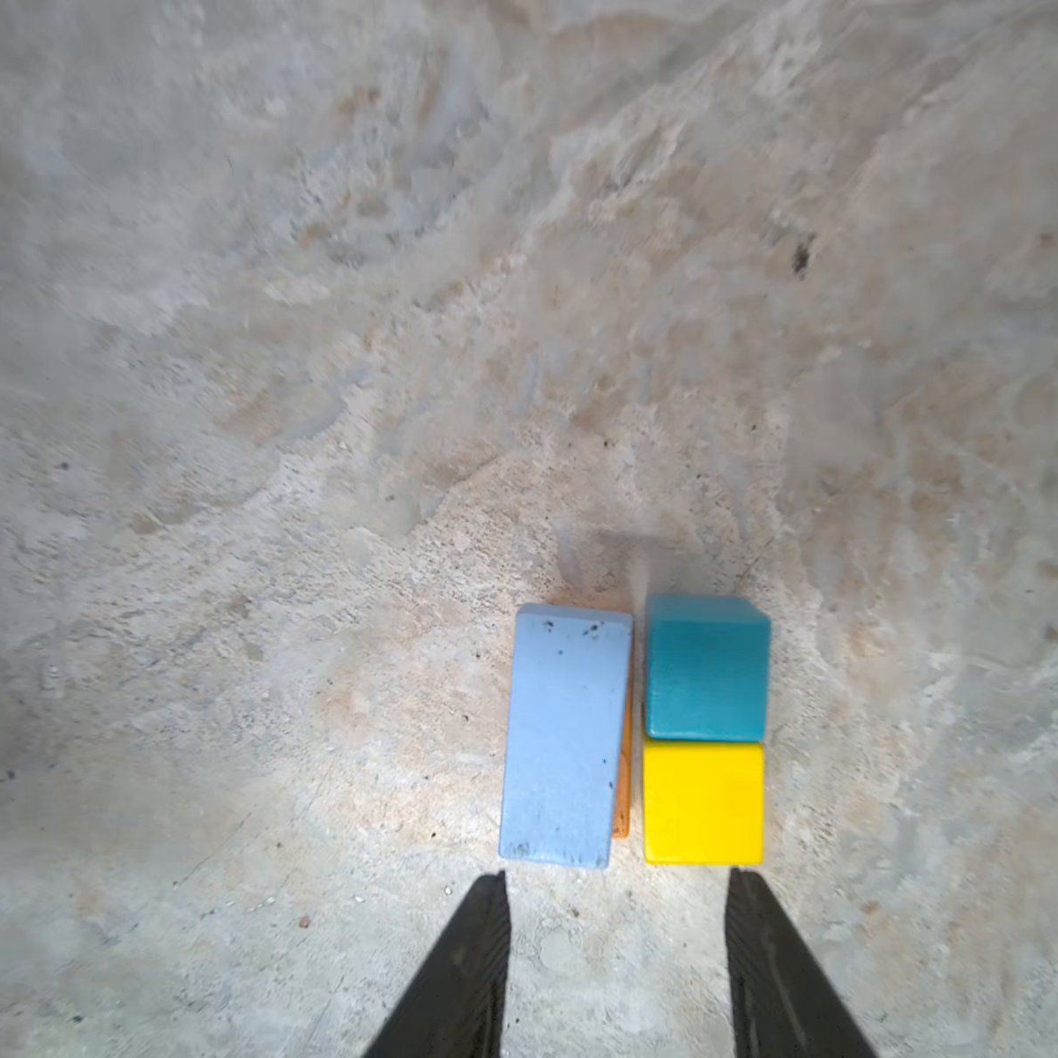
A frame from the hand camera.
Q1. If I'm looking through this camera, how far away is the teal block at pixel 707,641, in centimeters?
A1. 14.6

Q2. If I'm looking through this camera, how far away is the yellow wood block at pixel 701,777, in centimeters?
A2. 15.0

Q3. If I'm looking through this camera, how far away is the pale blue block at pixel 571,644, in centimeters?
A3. 14.7

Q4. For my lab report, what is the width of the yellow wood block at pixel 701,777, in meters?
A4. 0.030

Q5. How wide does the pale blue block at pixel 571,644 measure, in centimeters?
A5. 2.9

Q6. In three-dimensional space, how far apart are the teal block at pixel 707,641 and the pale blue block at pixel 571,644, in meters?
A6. 0.033

